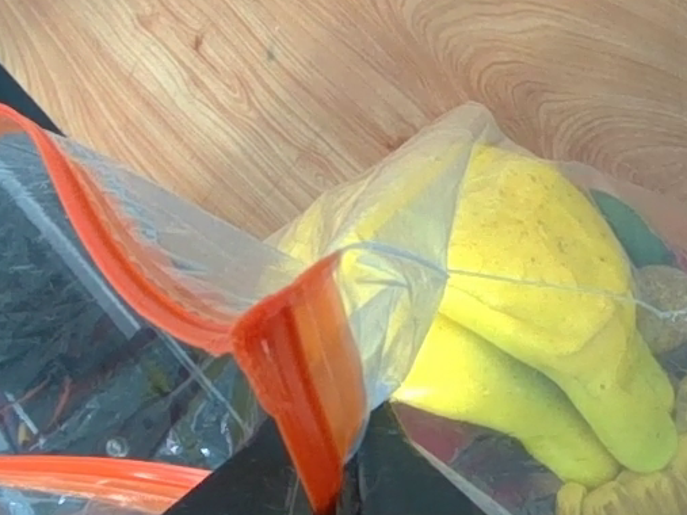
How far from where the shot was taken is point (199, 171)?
1.441ft

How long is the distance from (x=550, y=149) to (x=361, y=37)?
10.6cm

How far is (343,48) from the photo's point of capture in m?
0.410

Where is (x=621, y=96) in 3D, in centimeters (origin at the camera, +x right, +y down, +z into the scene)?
(11.1, -6.4, 35.2)

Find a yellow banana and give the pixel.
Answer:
(542, 294)

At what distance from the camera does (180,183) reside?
44.4 centimetres

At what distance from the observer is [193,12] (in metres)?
0.450

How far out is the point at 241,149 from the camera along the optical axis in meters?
0.429

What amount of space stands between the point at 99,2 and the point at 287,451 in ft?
1.412

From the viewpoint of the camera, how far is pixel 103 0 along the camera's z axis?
1.572 feet

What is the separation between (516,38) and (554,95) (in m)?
0.031

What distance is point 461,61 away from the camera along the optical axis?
384mm

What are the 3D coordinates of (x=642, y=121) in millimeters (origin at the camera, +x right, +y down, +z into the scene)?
(118, -53, 347)

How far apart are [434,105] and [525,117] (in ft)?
0.136

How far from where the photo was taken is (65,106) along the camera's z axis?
0.484 meters
